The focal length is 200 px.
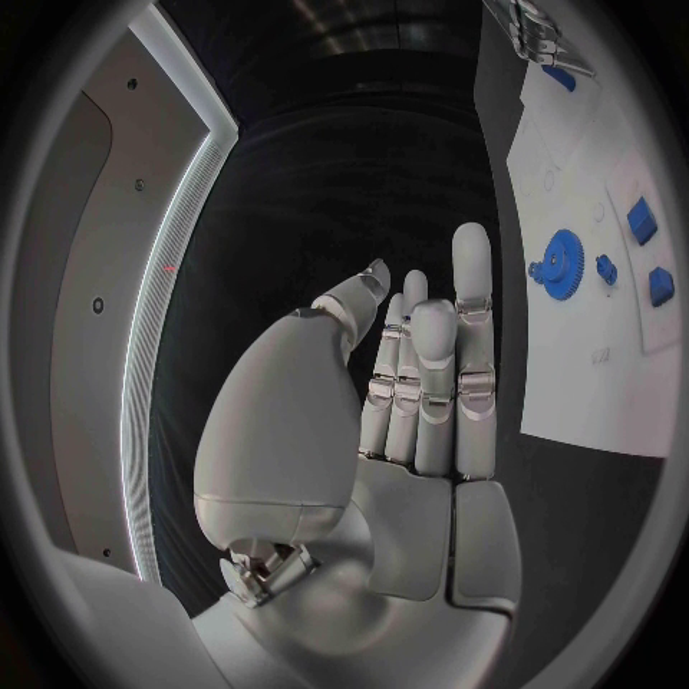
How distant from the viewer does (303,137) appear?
77.9cm

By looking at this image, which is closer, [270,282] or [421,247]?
[421,247]

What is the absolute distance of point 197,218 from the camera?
3.522ft

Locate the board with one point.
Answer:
(589, 389)

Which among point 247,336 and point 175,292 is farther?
point 175,292

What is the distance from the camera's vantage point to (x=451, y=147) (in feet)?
1.707

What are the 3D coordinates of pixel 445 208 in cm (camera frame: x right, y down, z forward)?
(29.5, -33.1, 49.4)

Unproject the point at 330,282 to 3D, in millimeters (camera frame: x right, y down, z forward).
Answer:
(-52, -157, 589)

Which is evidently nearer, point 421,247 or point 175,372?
point 421,247

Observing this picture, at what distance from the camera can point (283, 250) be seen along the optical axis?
67.9 cm

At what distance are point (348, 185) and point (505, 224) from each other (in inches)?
21.01

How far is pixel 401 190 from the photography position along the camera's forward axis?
0.554 m

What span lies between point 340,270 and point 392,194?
27.3 cm

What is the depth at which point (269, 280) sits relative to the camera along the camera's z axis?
68.0 cm

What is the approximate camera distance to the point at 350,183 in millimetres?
625

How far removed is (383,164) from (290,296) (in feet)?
1.687

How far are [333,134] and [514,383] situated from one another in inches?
39.96

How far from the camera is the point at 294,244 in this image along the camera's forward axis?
66.2cm
